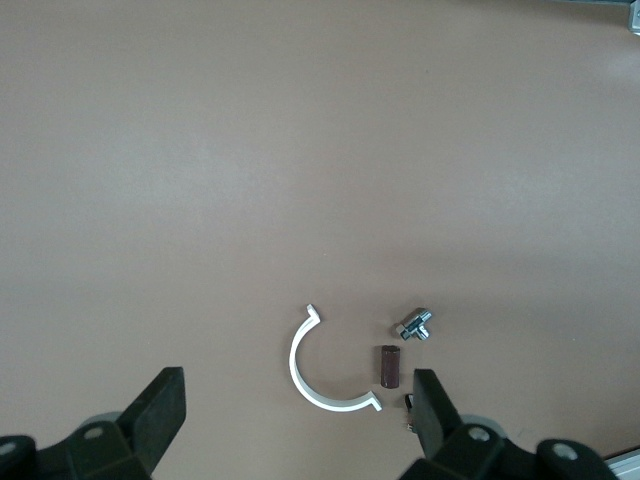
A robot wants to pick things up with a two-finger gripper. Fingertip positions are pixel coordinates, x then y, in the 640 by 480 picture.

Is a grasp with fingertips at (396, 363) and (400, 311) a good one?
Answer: No

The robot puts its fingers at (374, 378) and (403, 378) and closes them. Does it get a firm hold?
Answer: Yes

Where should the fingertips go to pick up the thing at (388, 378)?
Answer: [[373, 365], [403, 364]]

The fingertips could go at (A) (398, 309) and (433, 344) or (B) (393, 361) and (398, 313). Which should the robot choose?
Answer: A

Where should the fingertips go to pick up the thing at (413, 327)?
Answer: [[406, 312], [426, 340]]

